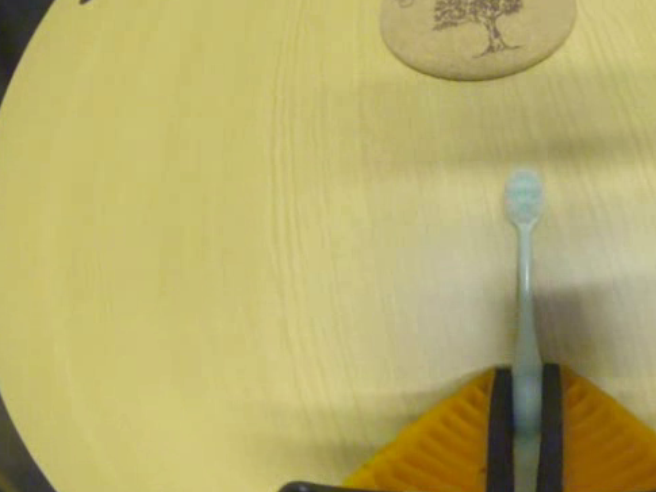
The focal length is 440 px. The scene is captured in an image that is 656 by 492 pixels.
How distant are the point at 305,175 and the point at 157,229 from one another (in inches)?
3.98

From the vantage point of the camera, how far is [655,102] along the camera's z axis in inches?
5.34

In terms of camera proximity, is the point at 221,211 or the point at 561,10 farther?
the point at 221,211

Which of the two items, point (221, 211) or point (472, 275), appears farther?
point (221, 211)

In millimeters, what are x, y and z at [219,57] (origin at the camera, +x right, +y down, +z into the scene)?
(-78, -123, 242)

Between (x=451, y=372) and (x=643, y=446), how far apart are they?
83 millimetres

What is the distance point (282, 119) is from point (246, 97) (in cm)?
3.2

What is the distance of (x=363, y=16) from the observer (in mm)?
203

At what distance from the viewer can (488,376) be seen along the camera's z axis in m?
0.136

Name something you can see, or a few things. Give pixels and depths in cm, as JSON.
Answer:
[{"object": "pale wood worktop", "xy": [229, 249], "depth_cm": 21.0}, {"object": "slim pale blue toothbrush", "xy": [525, 276], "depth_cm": 14.6}, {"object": "round cork coaster", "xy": [479, 14], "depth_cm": 16.6}]

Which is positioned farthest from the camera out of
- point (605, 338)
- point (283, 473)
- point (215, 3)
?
point (215, 3)

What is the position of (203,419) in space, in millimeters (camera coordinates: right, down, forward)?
(-75, 99, 205)

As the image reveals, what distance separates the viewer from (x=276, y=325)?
0.192 m

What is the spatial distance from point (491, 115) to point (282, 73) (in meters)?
0.117

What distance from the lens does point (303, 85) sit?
20.9 centimetres

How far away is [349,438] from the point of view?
170 millimetres

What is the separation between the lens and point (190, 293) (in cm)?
21.8

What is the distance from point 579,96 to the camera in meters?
0.151
